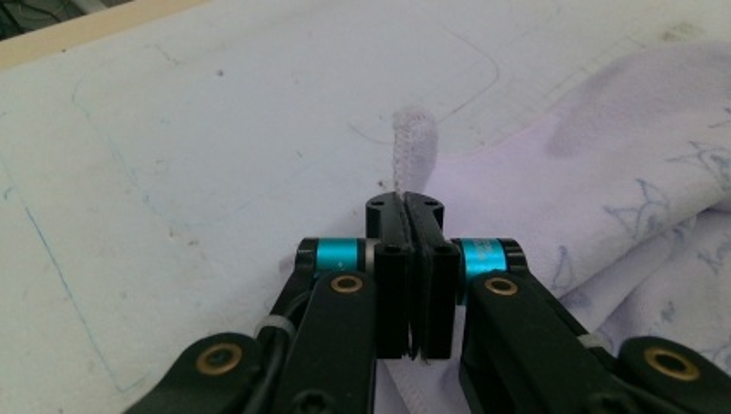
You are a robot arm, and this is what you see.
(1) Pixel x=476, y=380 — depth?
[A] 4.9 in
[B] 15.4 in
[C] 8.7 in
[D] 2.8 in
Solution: D
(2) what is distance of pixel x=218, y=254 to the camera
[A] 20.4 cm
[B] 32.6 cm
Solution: A
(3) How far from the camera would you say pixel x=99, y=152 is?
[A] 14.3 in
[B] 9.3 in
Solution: B
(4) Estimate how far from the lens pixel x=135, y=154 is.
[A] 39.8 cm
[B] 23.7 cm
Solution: B
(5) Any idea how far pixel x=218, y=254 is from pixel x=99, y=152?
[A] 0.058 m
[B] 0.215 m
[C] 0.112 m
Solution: C
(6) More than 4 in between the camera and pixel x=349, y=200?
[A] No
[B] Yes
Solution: B
